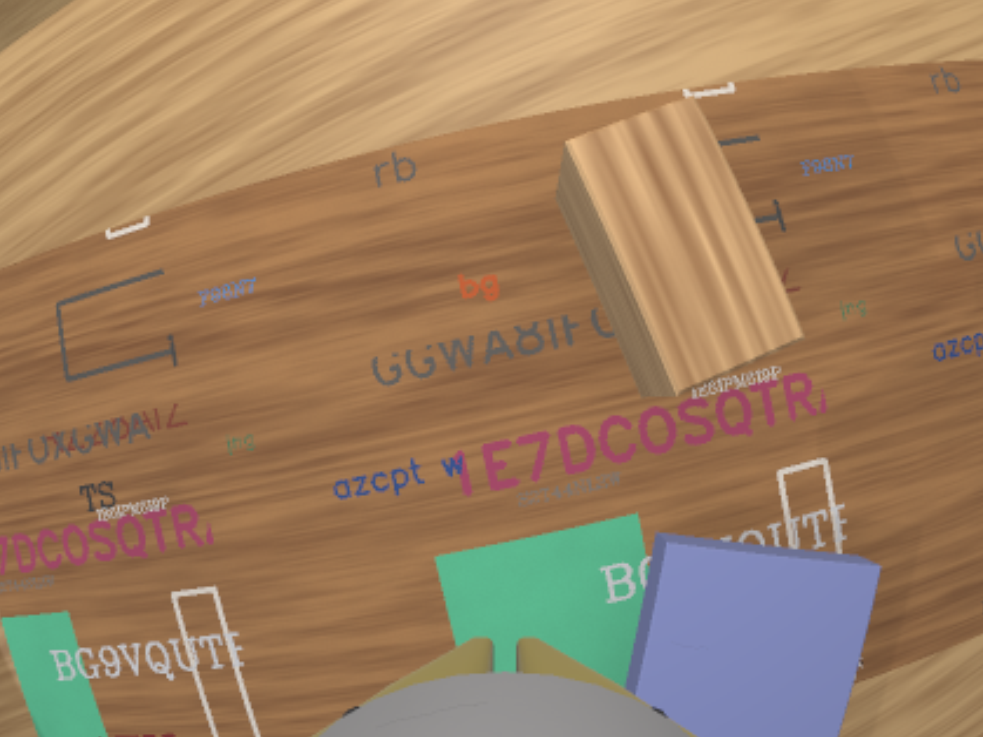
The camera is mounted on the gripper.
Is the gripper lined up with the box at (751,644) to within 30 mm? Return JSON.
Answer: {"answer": false}
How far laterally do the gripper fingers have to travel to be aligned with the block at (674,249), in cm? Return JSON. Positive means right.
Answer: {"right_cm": 4.3}
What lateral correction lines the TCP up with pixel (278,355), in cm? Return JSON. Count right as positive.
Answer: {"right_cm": -7.7}
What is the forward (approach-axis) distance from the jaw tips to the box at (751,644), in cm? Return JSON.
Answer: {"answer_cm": 6.1}
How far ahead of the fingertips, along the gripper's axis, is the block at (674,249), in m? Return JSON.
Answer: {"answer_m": 0.026}
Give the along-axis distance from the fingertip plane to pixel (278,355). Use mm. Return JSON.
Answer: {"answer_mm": 86}
